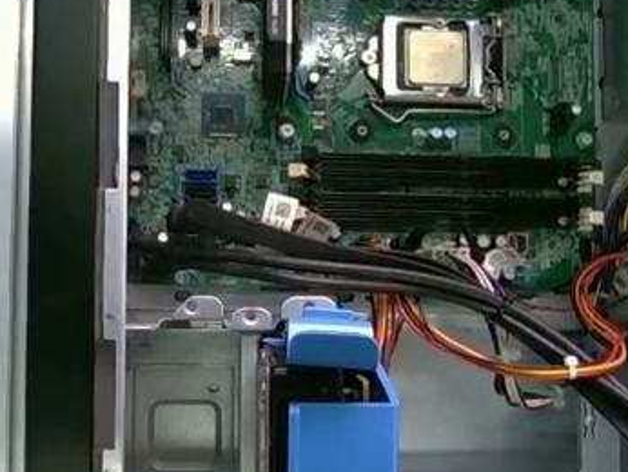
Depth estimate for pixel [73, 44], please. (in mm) Close to 208 millimeters.
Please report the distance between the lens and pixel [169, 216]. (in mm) Close to 343 millimeters.
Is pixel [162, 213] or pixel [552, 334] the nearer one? Pixel [552, 334] is the nearer one.
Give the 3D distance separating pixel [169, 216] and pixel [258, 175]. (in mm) ~51 millimeters
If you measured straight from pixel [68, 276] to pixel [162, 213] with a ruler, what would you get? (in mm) Roughly 159 millimeters.
